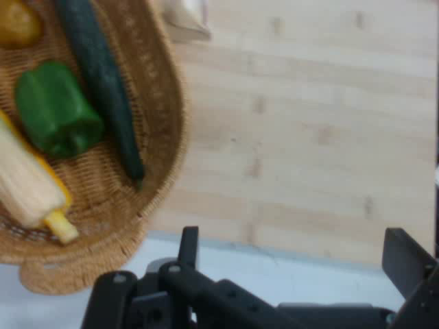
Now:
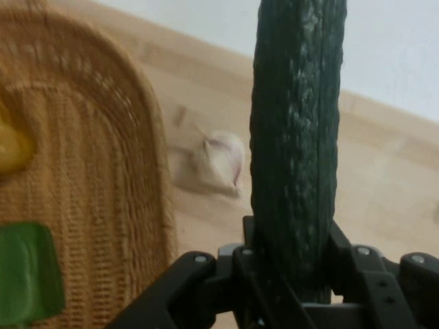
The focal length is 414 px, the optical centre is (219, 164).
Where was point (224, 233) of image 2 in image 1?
[205, 64]
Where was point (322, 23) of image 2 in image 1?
out of view
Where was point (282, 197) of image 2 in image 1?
out of view
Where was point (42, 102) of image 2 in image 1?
out of view
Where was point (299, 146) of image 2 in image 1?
out of view
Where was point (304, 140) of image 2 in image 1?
out of view
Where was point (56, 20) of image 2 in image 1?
out of view
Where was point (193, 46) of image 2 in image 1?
out of view
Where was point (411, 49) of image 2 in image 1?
out of view
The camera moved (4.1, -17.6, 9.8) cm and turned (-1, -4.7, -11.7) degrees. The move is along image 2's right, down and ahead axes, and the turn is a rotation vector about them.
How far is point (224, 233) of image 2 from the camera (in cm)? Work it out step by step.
Same point in image 1: (205, 64)
Lens distortion: small
Corrected for the turn = (205, 64) rotated by (1, 4.7, 11.7) degrees = (260, 59)
Parallax in y = 59 − 233 = -174 px
Pixels from centre = 59 − 164 = -105 px
Depth = (focal length × move down − pixels from centre × move ahead) / parallax = (414 × (-17.6) − (-105) × 9.8) / (-174) = (-7286.4 − (-1029)) / (-174) = -6257.4 / (-174) = 36.0 cm
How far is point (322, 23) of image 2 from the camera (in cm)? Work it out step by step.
Same point in image 1: out of view, so can't triangulate
Depth ≈ 13.5 cm
